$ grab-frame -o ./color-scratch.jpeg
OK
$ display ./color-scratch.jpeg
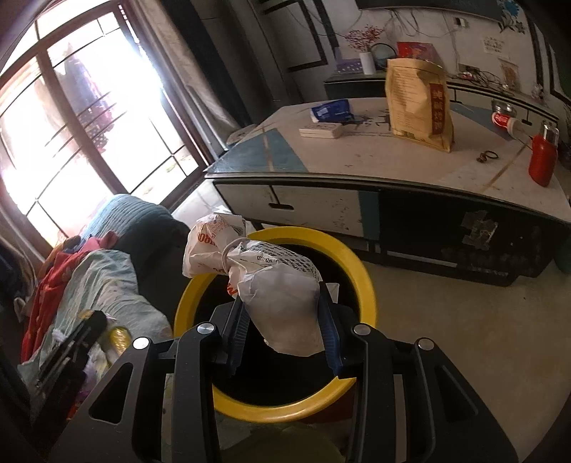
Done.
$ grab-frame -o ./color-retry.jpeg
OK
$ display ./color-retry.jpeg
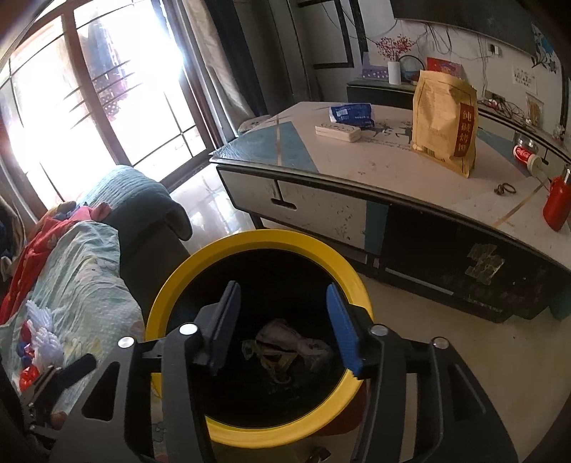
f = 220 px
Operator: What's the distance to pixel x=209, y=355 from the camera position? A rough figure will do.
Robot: about 7 cm
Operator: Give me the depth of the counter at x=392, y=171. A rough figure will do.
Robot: about 48 cm
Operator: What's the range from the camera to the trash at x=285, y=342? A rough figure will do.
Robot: about 39 cm
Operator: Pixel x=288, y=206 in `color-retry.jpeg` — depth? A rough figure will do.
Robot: about 72 cm
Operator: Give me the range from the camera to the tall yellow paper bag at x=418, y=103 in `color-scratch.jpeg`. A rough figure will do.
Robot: about 40 cm
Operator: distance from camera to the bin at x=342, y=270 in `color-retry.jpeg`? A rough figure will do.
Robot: about 24 cm
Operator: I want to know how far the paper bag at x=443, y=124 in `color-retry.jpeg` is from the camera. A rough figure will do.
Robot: about 37 cm
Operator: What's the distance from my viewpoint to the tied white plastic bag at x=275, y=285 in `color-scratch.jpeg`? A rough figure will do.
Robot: about 10 cm
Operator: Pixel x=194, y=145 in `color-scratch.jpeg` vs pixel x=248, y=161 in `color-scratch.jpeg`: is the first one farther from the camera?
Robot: yep
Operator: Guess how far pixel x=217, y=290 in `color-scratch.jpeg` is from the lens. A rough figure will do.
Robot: about 33 cm
